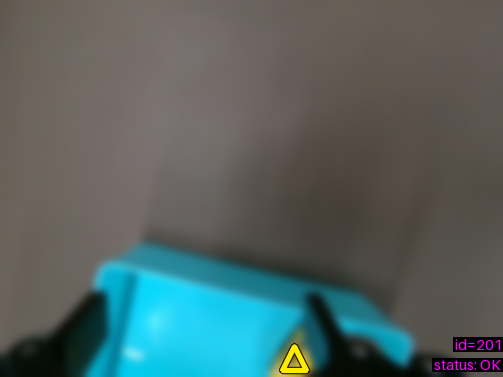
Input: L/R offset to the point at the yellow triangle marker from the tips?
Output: 3.5 in to the right
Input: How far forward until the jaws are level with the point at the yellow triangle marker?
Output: 8.7 in
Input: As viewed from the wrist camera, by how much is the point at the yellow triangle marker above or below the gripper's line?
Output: 7.1 in down
